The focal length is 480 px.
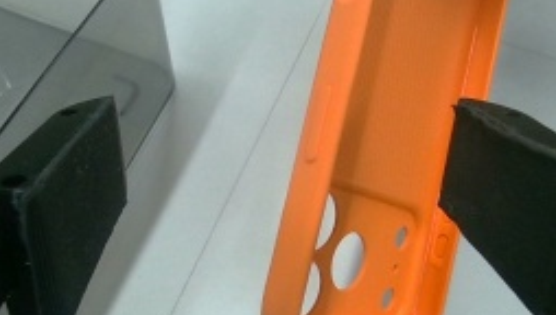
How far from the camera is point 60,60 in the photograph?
0.15 m

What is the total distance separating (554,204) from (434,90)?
95mm

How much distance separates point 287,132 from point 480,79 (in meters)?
0.11

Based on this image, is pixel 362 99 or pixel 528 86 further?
pixel 528 86

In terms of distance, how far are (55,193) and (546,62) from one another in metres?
0.30

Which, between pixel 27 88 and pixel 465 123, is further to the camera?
pixel 27 88

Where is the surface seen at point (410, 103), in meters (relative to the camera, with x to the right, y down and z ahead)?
(0.043, -0.017, 0.158)

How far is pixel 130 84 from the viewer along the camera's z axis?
212 mm

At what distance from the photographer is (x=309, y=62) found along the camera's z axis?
0.921ft

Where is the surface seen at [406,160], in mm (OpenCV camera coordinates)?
(43, 1, 162)

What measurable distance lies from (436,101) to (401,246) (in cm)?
5.2

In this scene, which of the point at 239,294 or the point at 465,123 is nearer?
the point at 465,123

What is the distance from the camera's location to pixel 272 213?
23.5 cm

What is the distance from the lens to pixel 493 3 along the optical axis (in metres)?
0.18

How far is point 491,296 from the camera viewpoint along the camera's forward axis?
224 millimetres

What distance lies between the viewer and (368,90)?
5.57 inches

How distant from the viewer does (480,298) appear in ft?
0.73

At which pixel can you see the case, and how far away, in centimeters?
[401,138], 15.8 centimeters
